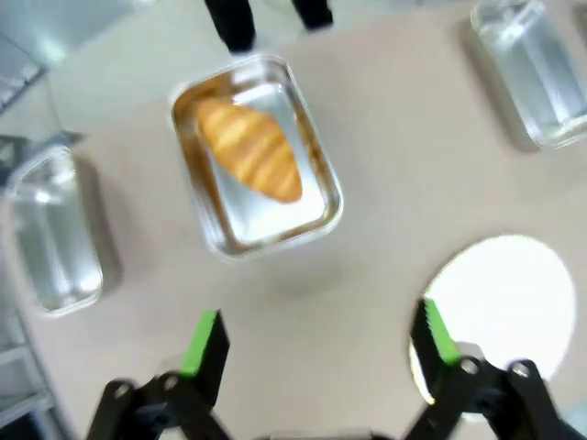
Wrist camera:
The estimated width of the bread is 6.6 centimeters.
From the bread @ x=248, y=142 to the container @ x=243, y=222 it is 8.8 centimeters.
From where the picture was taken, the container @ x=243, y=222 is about 34.9 centimeters away.
